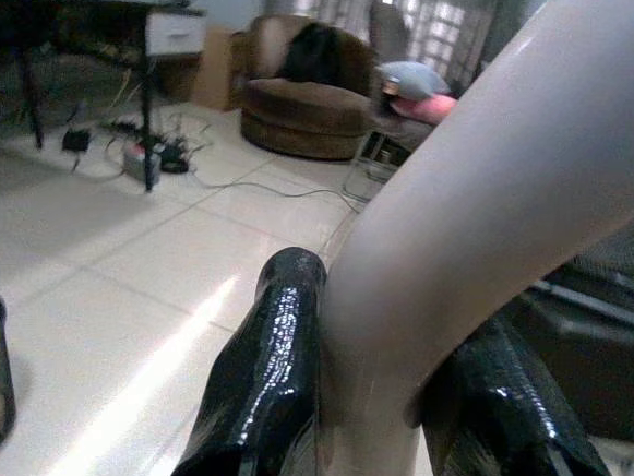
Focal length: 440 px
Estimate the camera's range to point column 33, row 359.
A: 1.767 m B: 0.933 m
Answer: B
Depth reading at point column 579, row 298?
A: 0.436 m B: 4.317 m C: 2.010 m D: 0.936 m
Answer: D
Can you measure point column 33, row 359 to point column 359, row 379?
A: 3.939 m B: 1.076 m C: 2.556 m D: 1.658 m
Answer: B
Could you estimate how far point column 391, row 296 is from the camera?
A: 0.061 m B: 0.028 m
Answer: A
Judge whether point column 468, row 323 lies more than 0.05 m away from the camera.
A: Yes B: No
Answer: A
